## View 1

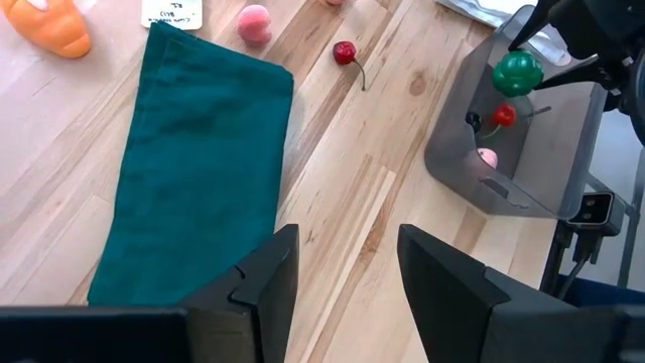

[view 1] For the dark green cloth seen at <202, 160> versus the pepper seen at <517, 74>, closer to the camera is the dark green cloth.
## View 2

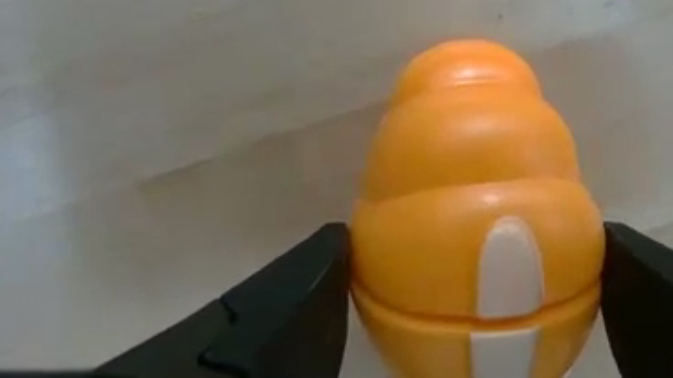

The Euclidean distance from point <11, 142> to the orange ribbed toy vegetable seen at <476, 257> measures 8.3 centimeters.
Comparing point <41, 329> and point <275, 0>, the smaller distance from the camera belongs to point <275, 0>.
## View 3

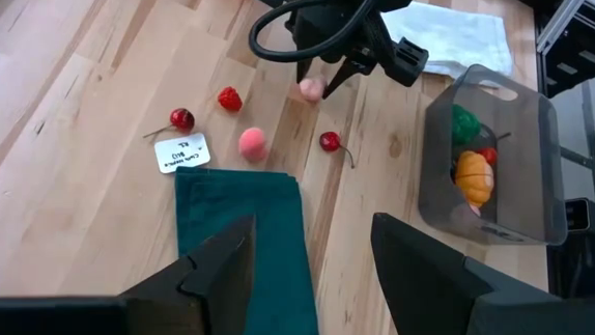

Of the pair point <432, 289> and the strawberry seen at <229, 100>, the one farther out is the strawberry seen at <229, 100>.
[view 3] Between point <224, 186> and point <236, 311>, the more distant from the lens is point <224, 186>.
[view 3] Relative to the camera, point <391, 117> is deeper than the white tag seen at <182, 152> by 11.1 centimeters.
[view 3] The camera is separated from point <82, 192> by 29.7 centimeters.
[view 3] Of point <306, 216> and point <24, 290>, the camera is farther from point <306, 216>.
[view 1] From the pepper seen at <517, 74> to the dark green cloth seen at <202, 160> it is 32.0 centimeters.
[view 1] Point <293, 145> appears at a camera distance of 31.1 centimeters.
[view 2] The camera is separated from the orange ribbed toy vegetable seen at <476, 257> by 8.6 centimeters.
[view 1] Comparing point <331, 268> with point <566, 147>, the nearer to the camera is point <331, 268>.
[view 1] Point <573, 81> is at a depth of 33.3 centimeters.
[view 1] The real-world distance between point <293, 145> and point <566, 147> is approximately 32.1 centimeters.
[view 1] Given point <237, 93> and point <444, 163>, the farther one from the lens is point <444, 163>.
